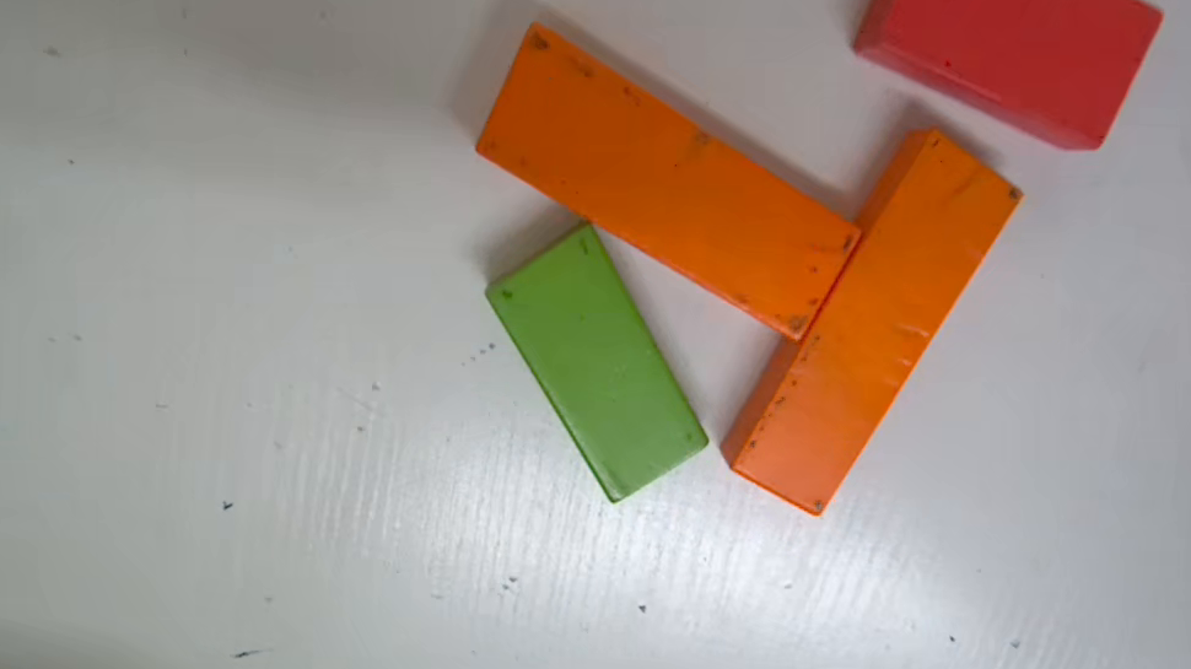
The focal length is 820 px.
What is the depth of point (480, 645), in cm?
23.6
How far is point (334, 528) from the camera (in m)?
0.223
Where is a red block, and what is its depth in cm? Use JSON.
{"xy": [993, 17], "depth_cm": 18.0}
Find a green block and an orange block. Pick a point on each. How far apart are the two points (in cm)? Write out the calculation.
Green block: at (567, 309), depth ≈ 19.6 cm
Orange block: at (601, 146), depth ≈ 18.6 cm
Difference in the image plane ≈ 3.4 cm
Depth difference = 19.6 - 18.6 = 1.0 cm
Distance = √(difference in the image plane² + depth difference²) = √(3.4² + 1.0²) = 3.5 cm
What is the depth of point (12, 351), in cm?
20.4
